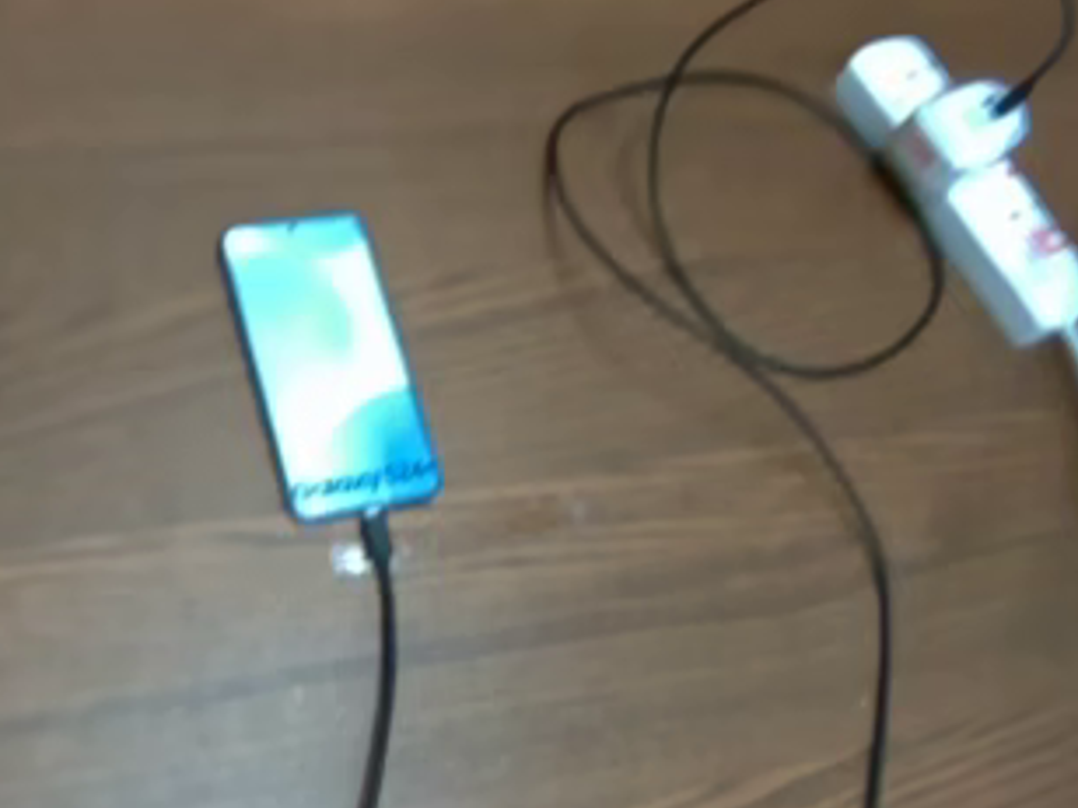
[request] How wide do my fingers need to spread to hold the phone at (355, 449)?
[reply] roughly 7.7 centimeters
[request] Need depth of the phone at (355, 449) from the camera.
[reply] roughly 54.1 centimeters
